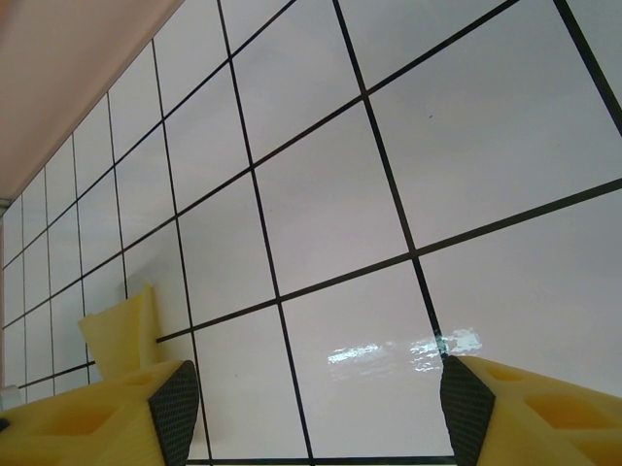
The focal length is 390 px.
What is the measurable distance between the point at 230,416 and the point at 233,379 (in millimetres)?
27

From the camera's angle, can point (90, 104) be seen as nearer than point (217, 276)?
No

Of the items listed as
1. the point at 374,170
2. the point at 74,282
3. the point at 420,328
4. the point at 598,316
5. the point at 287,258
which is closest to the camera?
the point at 598,316

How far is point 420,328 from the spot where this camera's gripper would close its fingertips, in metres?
0.12

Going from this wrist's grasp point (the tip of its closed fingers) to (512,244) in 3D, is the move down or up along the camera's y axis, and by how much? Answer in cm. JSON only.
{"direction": "up", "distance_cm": 3.1}

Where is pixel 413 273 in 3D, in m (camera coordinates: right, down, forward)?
(0.054, 0.019, 0.202)

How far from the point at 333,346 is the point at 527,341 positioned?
0.10m

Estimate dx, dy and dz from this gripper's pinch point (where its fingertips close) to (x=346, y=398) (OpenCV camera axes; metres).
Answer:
(0.019, 0.059, 0.127)

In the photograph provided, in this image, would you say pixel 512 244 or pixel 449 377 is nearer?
pixel 449 377

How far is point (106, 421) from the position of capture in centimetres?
6.4

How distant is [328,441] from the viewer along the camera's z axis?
22.5 cm

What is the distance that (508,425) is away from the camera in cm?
6.3

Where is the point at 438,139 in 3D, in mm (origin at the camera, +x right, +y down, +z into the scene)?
(67, -51, 199)

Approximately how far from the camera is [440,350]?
190 mm

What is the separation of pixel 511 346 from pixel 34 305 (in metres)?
0.61

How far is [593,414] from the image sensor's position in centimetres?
6.4

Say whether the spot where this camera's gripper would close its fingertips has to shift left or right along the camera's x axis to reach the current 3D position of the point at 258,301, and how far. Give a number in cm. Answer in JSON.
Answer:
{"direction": "left", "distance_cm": 3.9}

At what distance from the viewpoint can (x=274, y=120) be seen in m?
0.27

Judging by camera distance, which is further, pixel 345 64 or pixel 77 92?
pixel 77 92

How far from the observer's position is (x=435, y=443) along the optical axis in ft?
0.61

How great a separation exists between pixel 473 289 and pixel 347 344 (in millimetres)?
79

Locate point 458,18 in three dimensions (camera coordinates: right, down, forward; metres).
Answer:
(0.077, -0.114, 0.198)

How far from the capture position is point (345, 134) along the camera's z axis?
0.771 feet

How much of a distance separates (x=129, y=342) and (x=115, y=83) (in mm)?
290

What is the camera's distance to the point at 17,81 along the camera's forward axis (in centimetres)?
45.2

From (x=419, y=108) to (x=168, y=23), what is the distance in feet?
0.97

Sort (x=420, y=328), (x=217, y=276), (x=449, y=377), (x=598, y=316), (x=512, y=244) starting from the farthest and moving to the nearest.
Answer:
(x=217, y=276)
(x=420, y=328)
(x=512, y=244)
(x=598, y=316)
(x=449, y=377)
